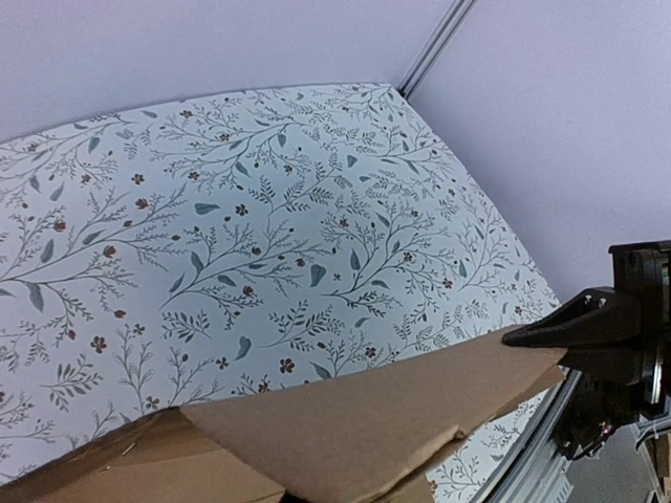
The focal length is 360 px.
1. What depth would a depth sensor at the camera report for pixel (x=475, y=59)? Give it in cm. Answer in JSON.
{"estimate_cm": 66.5}
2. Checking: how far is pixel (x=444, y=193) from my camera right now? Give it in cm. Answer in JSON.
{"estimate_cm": 63.2}
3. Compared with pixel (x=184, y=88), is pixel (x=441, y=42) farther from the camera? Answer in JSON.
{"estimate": true}
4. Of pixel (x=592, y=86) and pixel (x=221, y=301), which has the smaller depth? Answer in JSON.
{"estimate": "pixel (x=221, y=301)"}
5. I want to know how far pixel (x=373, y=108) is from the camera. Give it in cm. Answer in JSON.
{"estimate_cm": 68.7}
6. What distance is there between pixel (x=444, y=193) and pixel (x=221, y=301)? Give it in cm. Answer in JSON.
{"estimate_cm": 44.5}
